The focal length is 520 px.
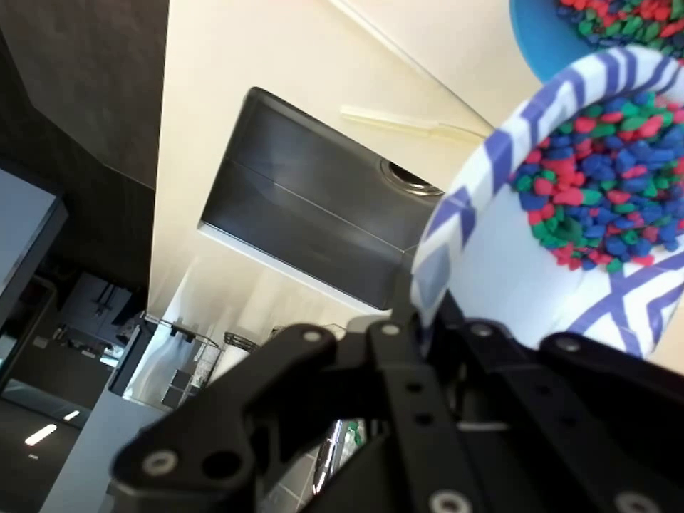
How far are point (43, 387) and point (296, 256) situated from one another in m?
4.706

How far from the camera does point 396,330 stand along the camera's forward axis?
127 mm

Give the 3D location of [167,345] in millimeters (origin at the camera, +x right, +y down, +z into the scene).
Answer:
(-1000, 507, 2941)

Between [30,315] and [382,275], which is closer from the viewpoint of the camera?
[382,275]

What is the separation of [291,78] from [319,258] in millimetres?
663

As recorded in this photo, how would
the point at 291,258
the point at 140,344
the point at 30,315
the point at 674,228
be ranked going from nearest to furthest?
the point at 674,228
the point at 291,258
the point at 140,344
the point at 30,315

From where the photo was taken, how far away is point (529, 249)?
194 millimetres

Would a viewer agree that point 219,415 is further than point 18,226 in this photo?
No

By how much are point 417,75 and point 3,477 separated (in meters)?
4.826

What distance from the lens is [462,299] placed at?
18.4 centimetres

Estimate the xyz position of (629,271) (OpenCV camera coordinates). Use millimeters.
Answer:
(108, 6, 203)

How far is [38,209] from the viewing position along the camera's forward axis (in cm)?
436.9

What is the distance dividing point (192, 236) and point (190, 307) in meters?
1.115

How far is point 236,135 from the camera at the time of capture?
0.596m

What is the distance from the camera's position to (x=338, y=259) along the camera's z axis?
1.125 meters

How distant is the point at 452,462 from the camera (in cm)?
7.7

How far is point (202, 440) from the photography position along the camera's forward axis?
0.288ft

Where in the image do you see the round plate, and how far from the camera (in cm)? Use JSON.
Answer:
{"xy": [520, 274], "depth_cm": 19.4}
